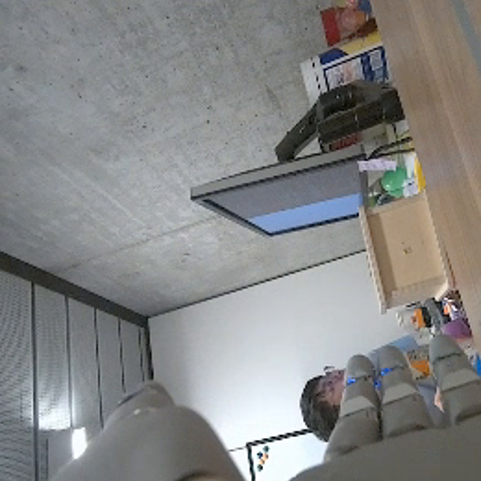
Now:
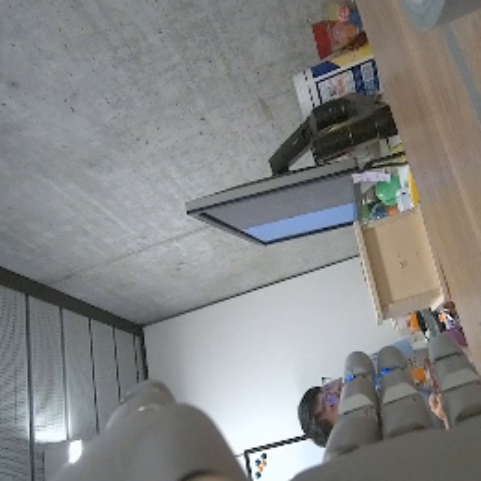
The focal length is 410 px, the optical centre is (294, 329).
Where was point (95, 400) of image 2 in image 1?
[99, 392]
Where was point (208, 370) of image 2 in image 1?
[211, 363]
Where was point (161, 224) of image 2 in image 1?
[167, 214]
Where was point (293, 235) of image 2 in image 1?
[299, 227]
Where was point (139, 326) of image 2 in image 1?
[144, 317]
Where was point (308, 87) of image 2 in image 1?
[315, 75]
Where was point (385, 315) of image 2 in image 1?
[389, 303]
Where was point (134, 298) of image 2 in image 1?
[139, 289]
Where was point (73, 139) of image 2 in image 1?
[79, 126]
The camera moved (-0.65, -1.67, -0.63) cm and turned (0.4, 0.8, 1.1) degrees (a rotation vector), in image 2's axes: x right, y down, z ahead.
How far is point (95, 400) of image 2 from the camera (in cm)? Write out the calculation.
In image 1: (99, 392)
Lens distortion: small, but non-square pixels can throw off triangulation
Depth ≈ 208.0 cm
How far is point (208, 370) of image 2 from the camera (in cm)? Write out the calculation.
In image 1: (211, 363)
Lens distortion: small
Without the rotation = (211, 363) rotated by (-0.4, -0.8, -1.1) degrees = (206, 368)
Shift in x = 206 - 208 = -2 px, too small to triangulate
Depth ≈ 247.5 cm
